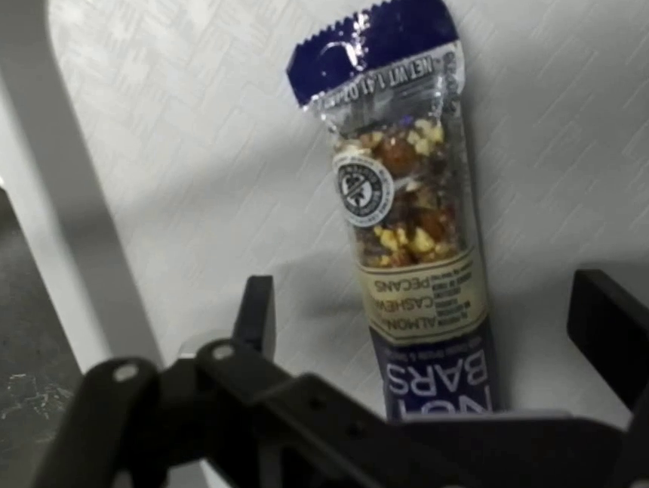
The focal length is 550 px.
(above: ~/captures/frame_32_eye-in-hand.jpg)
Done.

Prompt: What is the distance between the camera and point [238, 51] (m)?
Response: 0.153m

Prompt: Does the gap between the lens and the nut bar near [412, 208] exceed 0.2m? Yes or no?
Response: No

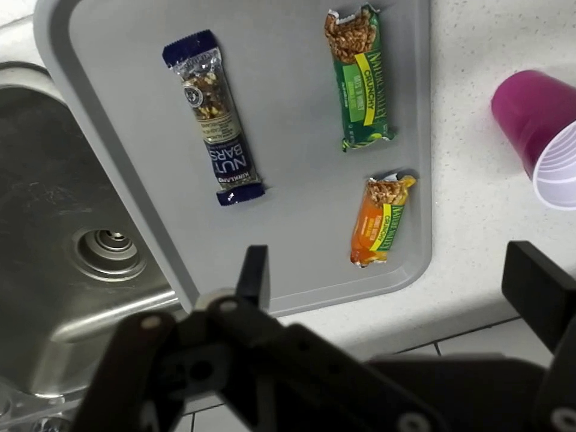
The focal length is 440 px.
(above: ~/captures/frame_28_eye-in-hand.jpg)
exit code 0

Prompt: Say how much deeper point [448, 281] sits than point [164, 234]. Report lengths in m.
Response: 0.096m

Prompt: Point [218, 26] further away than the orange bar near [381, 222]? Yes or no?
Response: No

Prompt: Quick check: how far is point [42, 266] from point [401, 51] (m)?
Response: 0.606m

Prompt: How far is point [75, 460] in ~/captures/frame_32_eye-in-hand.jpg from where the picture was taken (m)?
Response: 0.084m

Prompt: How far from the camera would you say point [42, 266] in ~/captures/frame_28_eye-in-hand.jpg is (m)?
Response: 0.684m

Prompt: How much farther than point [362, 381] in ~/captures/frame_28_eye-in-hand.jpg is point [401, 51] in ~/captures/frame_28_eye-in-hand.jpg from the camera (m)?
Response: 0.296m

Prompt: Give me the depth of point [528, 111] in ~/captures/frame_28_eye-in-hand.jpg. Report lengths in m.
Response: 0.352m

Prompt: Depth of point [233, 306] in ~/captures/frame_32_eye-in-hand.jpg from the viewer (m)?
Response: 0.182m

